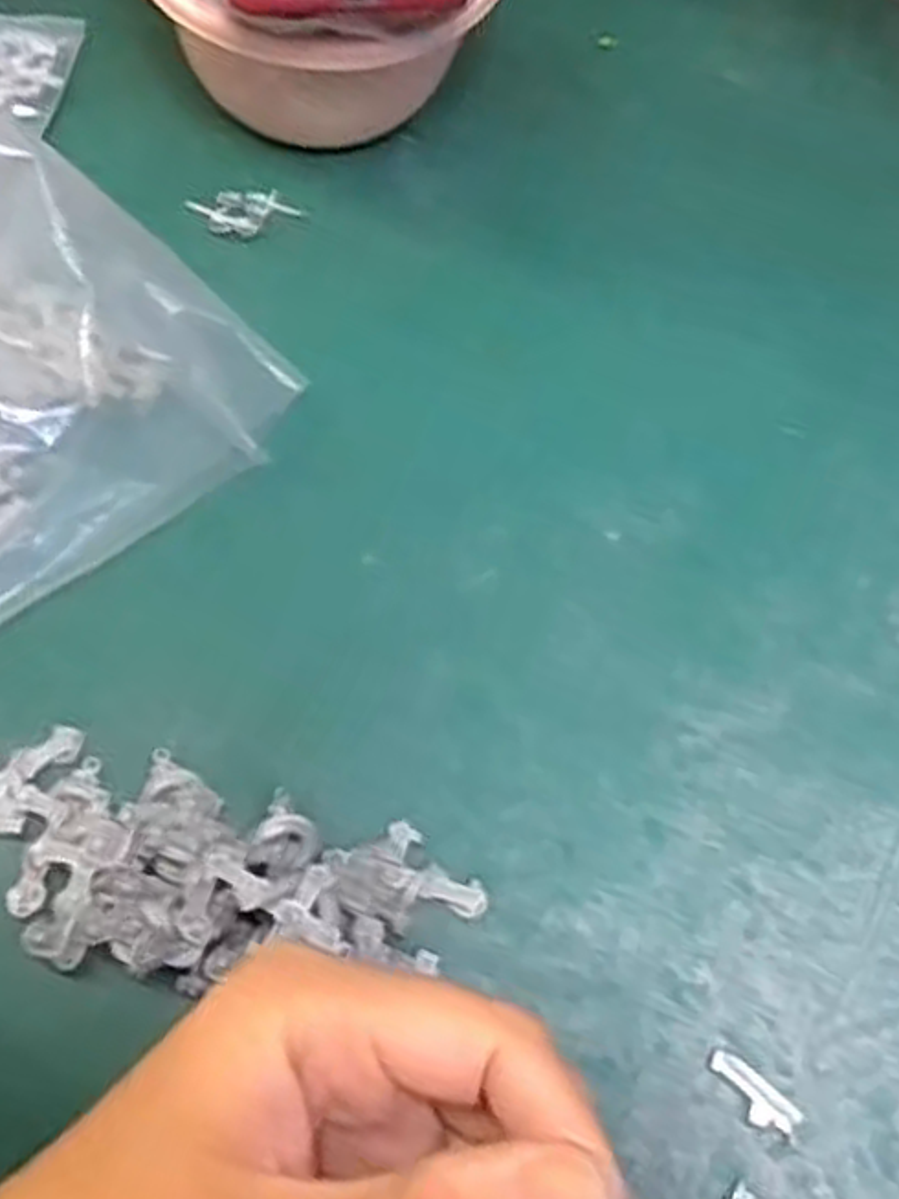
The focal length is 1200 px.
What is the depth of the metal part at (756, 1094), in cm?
37.6
